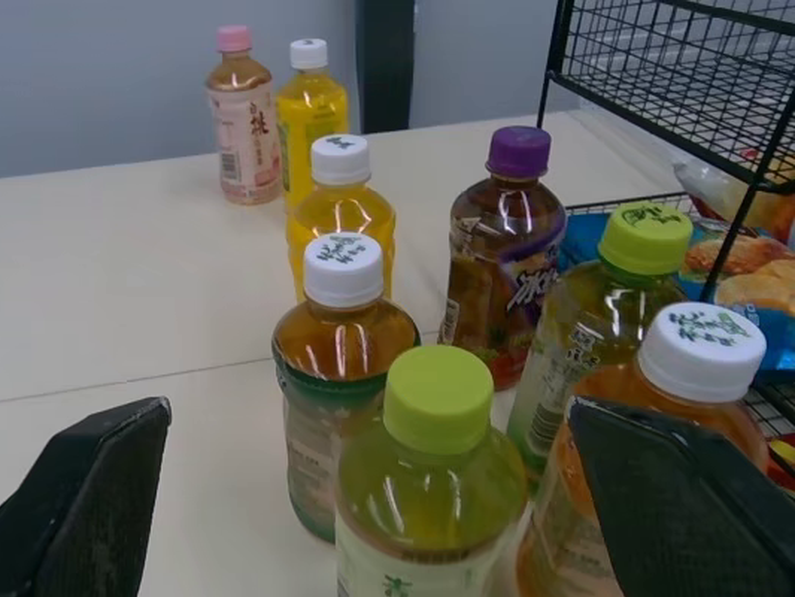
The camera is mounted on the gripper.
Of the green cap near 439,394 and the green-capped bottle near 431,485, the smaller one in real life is the green cap.
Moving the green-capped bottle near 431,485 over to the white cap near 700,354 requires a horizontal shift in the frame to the right.
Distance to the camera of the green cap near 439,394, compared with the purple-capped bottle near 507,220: closer.
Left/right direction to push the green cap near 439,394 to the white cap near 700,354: right.
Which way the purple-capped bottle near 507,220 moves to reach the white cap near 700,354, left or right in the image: right.
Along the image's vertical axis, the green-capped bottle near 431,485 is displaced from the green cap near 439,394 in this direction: down.
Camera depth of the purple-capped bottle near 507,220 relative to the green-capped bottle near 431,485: farther.
